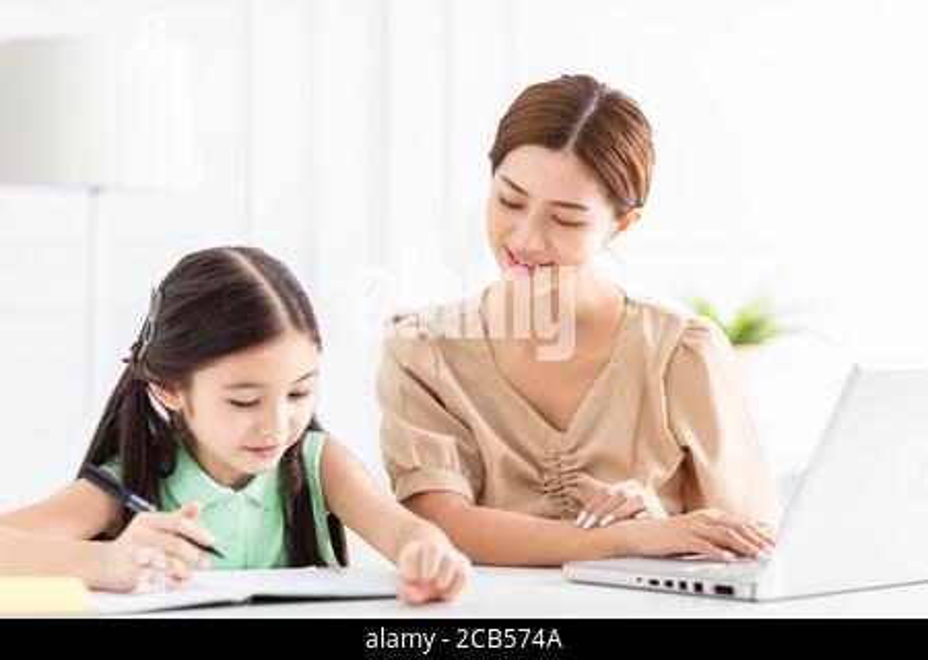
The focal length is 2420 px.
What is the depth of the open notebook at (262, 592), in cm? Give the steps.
Edges: (90, 598), (395, 579)
Actual size ≈ 25.2 cm
Apparent size = √((395 − 90)² + (598 − 579)²) = 306 px
Depth = focal length × actual size / apparent size = 2420 × 25.2 / 306 = 199.3 cm
